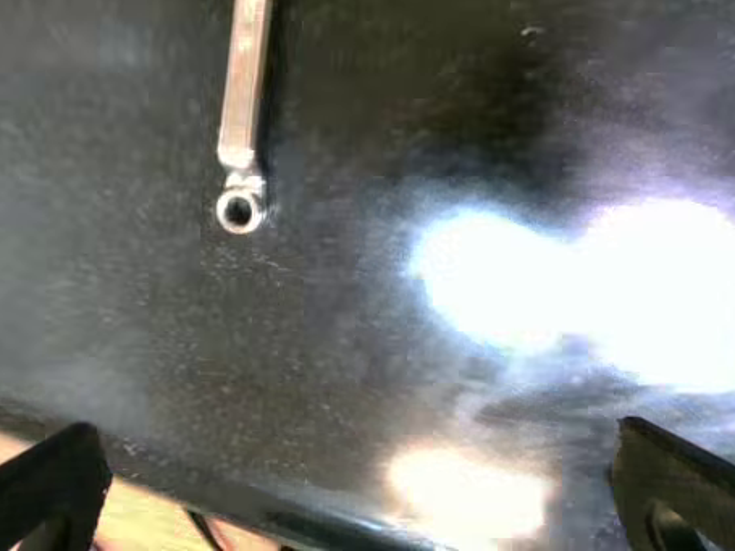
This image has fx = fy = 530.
Expressed in the hand's own frame, the displacement to the wrench at (243, 201) is 48mm left, 4mm up and 121mm forward.
